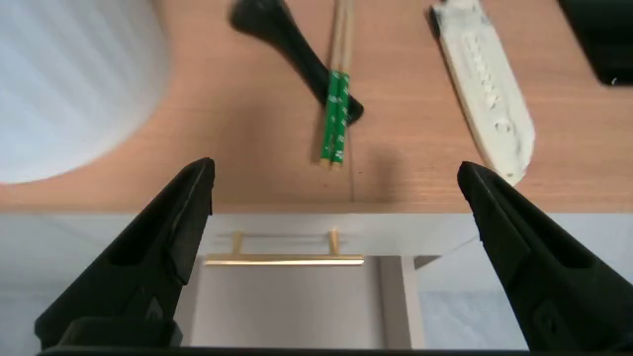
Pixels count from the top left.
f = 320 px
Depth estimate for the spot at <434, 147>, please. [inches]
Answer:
Around 10 in
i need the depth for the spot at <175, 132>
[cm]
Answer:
Around 23 cm
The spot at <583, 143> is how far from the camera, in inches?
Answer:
Around 10 in
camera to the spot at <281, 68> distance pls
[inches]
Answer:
Around 10 in
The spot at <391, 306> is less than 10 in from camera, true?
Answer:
No
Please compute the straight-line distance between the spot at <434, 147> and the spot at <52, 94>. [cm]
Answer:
Around 23 cm
